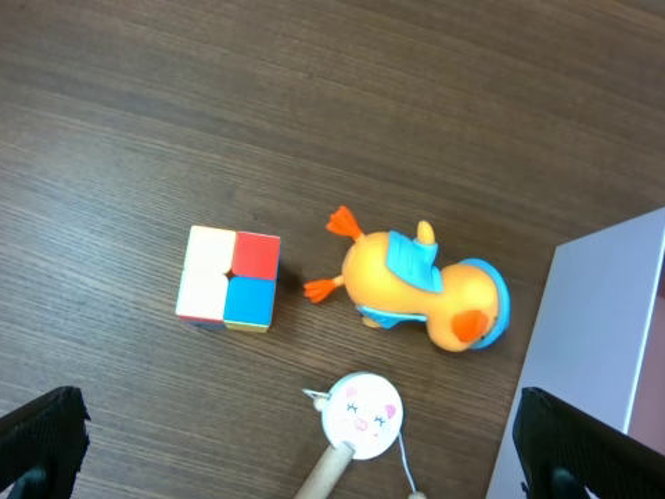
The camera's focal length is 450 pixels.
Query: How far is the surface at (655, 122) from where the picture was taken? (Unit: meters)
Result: Somewhere near 0.381m.
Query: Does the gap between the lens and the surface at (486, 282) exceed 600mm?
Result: no
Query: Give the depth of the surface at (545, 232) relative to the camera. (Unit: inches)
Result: That's 13.3in.
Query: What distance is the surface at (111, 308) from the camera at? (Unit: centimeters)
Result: That's 26.7cm.
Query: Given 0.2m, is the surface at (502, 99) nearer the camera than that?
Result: no
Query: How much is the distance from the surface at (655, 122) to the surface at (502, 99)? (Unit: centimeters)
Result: They're about 13.3cm apart.
